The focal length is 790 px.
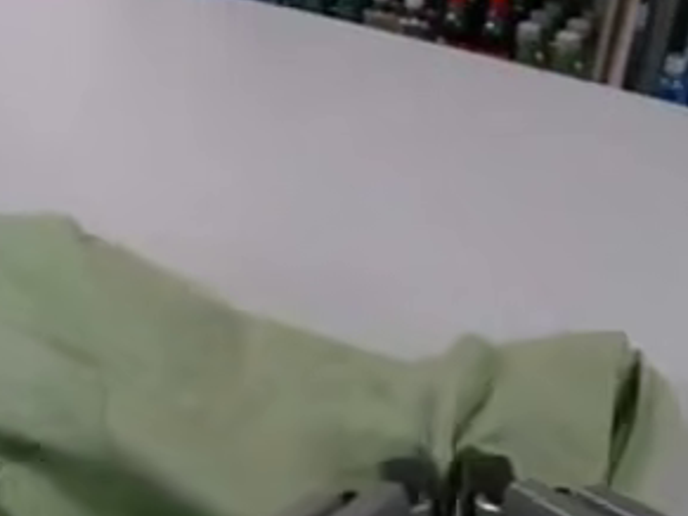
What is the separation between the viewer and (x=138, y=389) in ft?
1.091

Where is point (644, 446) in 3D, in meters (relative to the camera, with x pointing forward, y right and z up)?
(0.308, 0.123, -0.077)

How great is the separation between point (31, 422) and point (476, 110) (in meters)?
0.364

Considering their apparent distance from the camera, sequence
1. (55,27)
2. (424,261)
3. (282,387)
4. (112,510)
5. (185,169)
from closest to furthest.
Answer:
1. (112,510)
2. (282,387)
3. (424,261)
4. (185,169)
5. (55,27)

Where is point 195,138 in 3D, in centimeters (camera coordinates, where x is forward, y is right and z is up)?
(52.0, -9.4, 7.6)

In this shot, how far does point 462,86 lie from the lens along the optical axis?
0.586 metres

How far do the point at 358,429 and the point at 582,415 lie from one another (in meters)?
0.091

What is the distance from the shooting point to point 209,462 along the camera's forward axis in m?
0.295

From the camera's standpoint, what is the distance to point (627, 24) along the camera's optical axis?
3.793ft

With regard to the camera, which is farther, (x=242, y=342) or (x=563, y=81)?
(x=563, y=81)

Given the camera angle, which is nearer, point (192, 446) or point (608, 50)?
point (192, 446)

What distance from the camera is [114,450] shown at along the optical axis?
303 millimetres

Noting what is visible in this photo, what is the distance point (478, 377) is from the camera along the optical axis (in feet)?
1.063

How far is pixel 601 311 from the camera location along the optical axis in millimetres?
381

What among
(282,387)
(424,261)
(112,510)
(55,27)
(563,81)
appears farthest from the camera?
(55,27)

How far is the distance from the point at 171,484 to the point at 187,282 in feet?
0.413

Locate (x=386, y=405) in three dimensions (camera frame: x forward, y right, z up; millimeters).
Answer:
(318, 18, -60)

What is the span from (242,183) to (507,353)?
208 millimetres

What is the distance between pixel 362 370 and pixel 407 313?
0.053m

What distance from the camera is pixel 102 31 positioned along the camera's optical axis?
0.659 m

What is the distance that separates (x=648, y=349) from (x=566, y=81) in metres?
0.298

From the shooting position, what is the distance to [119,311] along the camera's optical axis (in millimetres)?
373

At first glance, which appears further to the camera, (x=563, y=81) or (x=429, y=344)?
(x=563, y=81)
